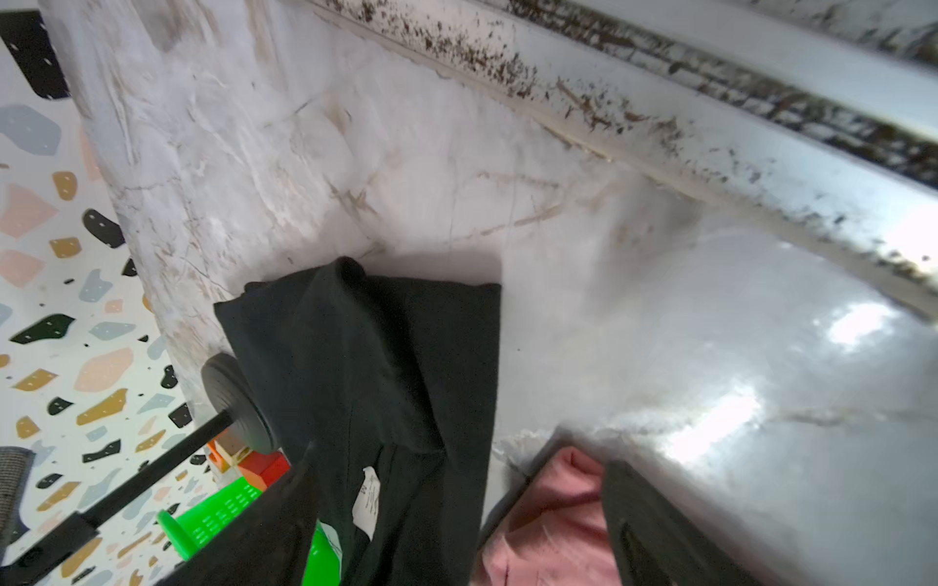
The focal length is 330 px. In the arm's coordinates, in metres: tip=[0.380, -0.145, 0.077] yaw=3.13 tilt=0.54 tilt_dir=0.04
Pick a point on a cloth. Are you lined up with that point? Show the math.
Cloth: pixel (369, 357)
Spot straight below the gripper: (536, 359)
Error right in the picture ≈ -0.077 m
Error up in the picture ≈ -0.016 m
Picture right, in the arm's axes = (cos(yaw), sin(yaw)) = (cos(3.13), sin(3.13)) = (-1.000, 0.012)
Picture up, in the arm's axes = (-sin(yaw), cos(yaw)) = (-0.012, -1.000)
Move = error right × picture right + error up × picture up = -0.077 × (-1.000, 0.012) + (-0.016) × (-0.012, -1.000) = (0.077, 0.015) m
Target = tip + move = (0.380, -0.145) + (0.077, 0.015) = (0.457, -0.130) m
Distance to move = √(0.077² + 0.015²) = 0.078 m
Lined up (within 0.02 m)? 0.078 ≥ 0.02, so no
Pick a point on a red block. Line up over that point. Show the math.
Red block: pixel (262, 469)
Spot straight below the gripper: (536, 359)
Error right in the picture ≈ -0.274 m
Error up in the picture ≈ -0.240 m
Picture right, in the arm's axes = (cos(yaw), sin(yaw)) = (cos(3.13), sin(3.13)) = (-1.000, 0.012)
Picture up, in the arm's axes = (-sin(yaw), cos(yaw)) = (-0.012, -1.000)
Move = error right × picture right + error up × picture up = -0.274 × (-1.000, 0.012) + (-0.240) × (-0.012, -1.000) = (0.277, 0.237) m
Target = tip + move = (0.380, -0.145) + (0.277, 0.237) = (0.657, 0.092) m
Distance to move = √(0.277² + 0.237²) = 0.365 m
Lined up to begin with (within 0.02 m)? 0.365 ≥ 0.02, so no
